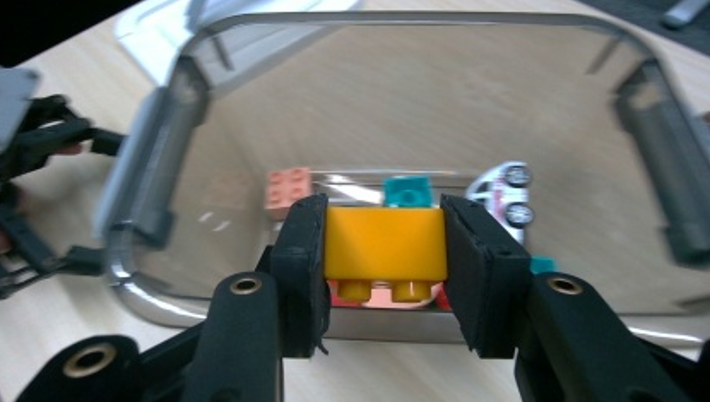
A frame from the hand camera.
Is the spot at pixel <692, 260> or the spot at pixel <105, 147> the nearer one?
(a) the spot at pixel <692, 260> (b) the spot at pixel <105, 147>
(a)
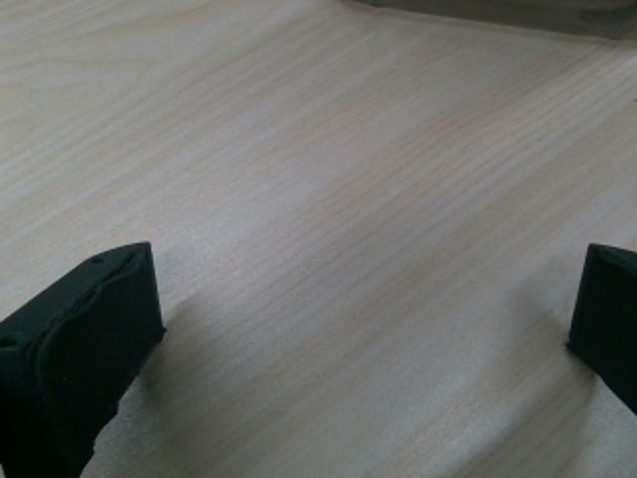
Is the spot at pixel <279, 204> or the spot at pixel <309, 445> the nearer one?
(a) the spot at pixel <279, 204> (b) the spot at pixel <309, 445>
(b)
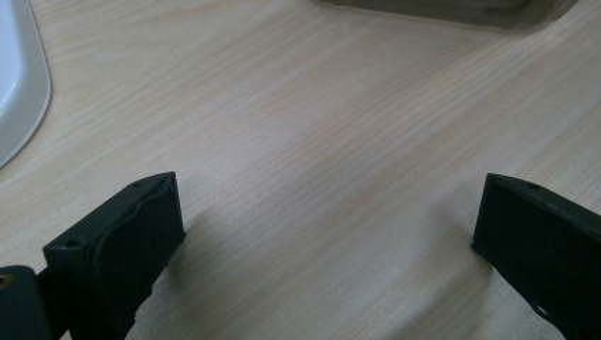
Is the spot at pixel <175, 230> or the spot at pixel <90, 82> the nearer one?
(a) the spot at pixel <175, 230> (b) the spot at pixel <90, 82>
(a)
